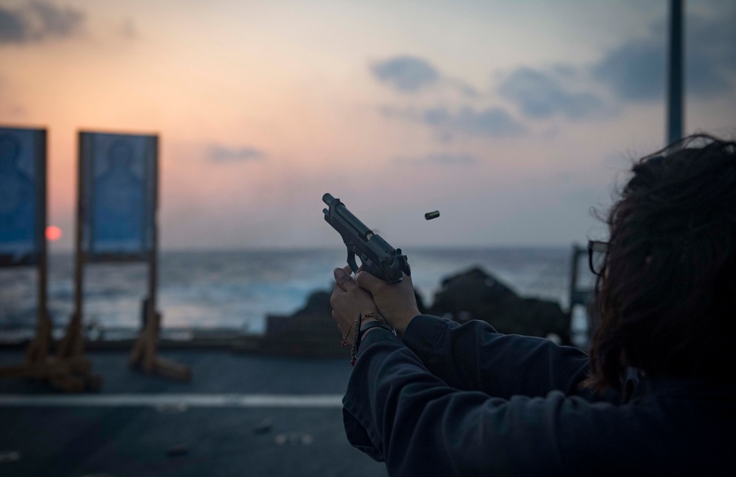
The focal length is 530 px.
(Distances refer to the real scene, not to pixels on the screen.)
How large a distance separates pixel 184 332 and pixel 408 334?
331 inches

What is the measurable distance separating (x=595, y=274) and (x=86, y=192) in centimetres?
659

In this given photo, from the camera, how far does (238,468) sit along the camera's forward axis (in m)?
3.91

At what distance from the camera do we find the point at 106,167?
657 centimetres

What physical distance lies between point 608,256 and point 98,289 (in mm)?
28271

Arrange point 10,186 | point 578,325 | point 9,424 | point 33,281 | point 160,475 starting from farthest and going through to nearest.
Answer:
point 33,281, point 578,325, point 10,186, point 9,424, point 160,475

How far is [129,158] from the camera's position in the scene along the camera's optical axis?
667 centimetres

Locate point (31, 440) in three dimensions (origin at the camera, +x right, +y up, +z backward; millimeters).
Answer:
(-2773, -1667, -4364)

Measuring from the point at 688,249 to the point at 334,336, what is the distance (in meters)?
6.68

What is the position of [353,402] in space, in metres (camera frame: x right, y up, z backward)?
(-0.03, -0.36, -1.16)

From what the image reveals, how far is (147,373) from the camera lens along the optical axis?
635 cm

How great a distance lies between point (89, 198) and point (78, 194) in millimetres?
126

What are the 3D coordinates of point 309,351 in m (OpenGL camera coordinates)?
(-0.80, -1.55, -7.24)

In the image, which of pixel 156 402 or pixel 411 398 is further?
pixel 156 402

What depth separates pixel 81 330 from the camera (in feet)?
19.9

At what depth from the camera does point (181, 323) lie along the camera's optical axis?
15.1m

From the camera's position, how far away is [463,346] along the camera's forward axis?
4.33 feet

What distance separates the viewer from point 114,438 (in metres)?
4.44

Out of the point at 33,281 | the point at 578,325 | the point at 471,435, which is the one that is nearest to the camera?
the point at 471,435

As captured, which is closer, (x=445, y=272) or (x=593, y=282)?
(x=593, y=282)

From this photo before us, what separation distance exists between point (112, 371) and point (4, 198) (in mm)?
2345

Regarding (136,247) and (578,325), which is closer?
(136,247)

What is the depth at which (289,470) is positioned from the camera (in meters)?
3.88
